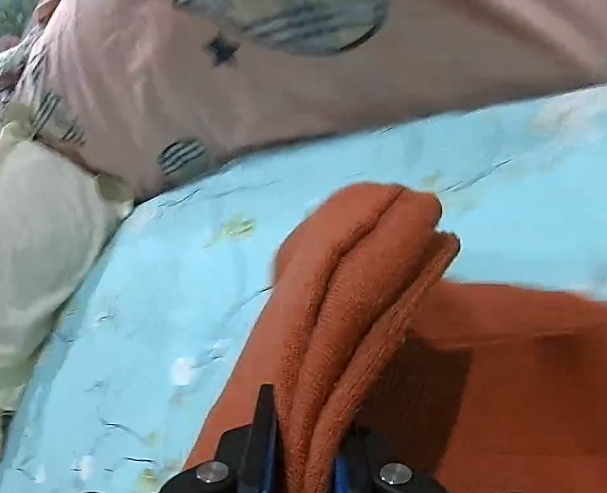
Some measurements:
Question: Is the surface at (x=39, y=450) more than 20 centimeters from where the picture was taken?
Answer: Yes.

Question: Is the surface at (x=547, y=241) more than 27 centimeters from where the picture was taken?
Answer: No.

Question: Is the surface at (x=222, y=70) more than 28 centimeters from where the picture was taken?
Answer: Yes.

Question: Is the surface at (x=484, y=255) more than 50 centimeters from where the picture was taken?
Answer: No.

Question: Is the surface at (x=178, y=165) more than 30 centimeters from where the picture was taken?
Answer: Yes.

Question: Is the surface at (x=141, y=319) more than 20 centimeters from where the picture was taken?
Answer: Yes.

